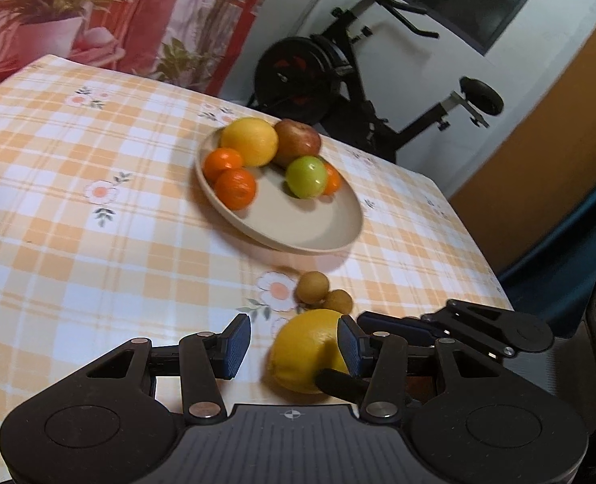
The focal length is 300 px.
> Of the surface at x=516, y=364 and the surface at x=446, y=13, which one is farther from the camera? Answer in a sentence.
The surface at x=446, y=13 lies farther out.
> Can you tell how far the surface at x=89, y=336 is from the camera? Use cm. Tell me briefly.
Roughly 14.9 cm from the viewpoint.
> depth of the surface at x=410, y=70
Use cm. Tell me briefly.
Roughly 125.5 cm from the viewpoint.
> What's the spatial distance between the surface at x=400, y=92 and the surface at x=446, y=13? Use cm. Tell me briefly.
Straight line: 58.0 cm.
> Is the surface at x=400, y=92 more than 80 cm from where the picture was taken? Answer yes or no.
Yes.
